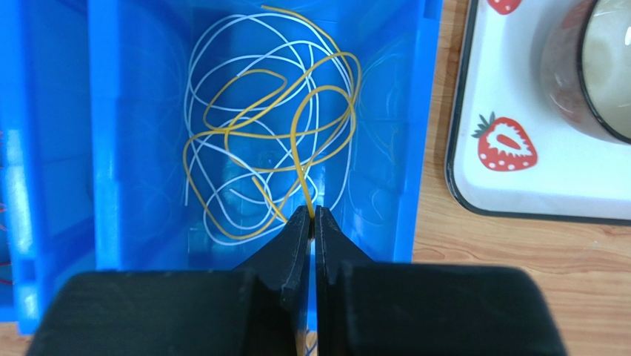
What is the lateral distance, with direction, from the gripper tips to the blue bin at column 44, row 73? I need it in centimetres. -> 12.0 left
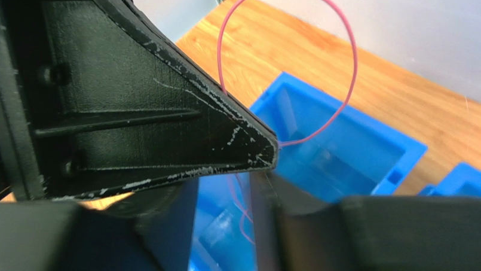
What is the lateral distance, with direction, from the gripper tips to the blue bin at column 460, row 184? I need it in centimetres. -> 17.3 right
